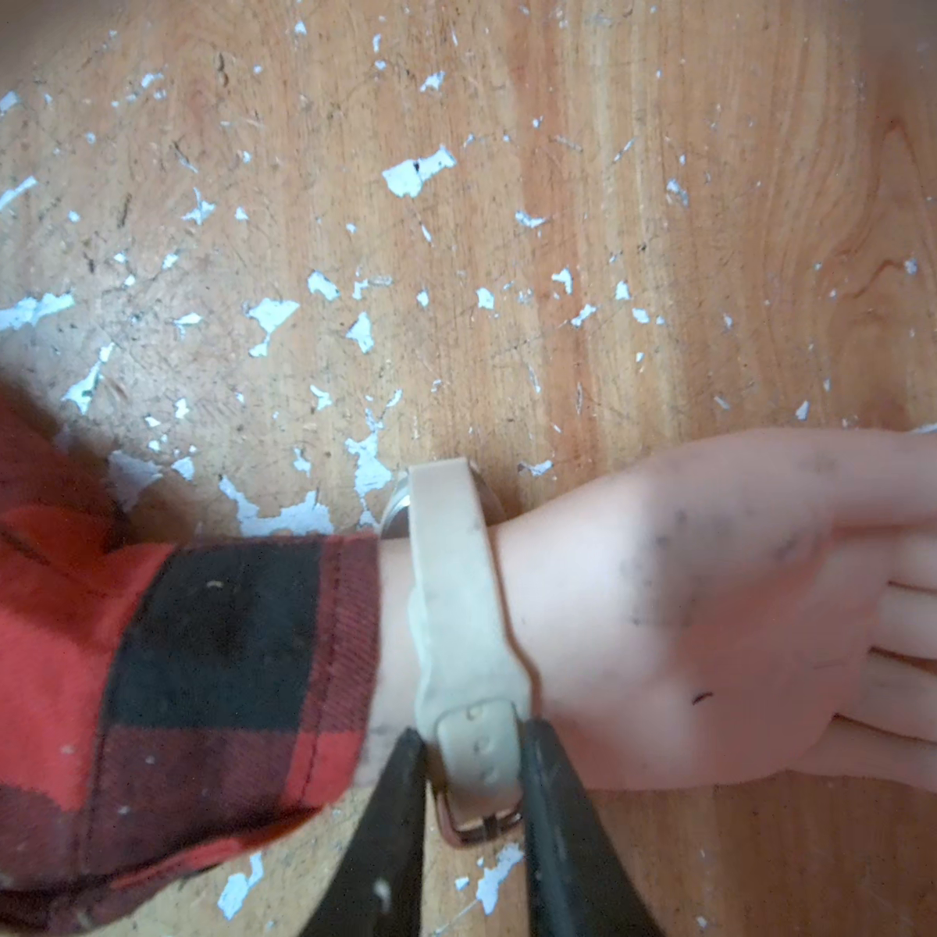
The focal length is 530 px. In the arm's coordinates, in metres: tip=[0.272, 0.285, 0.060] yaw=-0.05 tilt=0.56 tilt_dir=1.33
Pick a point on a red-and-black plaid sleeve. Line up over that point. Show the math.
Red-and-black plaid sleeve: at (57, 710)
Where the gripper would land: (479, 756)
Offset right in the image ≈ -0.072 m
Offset up in the image ≈ 0.009 m
Image right, in the arm's axes = (cos(yaw), sin(yaw)) = (cos(-0.05), sin(-0.05)) = (0.999, -0.050)
Image up, in the arm's axes = (-sin(yaw), cos(yaw)) = (0.050, 0.999)
Move = offset right × image right + offset up × image up = -0.072 × (0.999, -0.050) + 0.009 × (0.050, 0.999) = (-0.071, 0.013) m
Goal = tip + move = (0.272, 0.285) + (-0.071, 0.013) = (0.201, 0.298) m
Distance to move = √((-0.071)² + 0.013²) = 0.072 m
Lined up before moving (within 0.02 m)? 0.072 ≥ 0.02, so no
